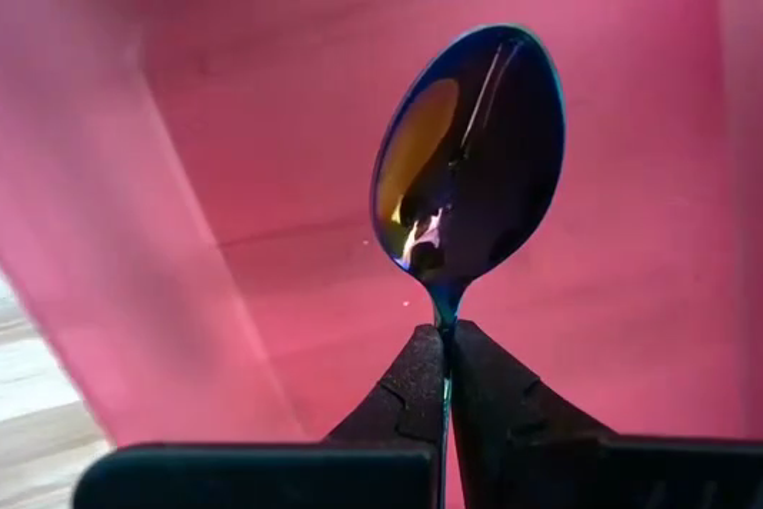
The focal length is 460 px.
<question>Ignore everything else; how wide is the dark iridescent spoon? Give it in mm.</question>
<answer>My estimate is 51 mm.</answer>
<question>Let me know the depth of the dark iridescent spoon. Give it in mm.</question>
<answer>About 95 mm from the camera.</answer>
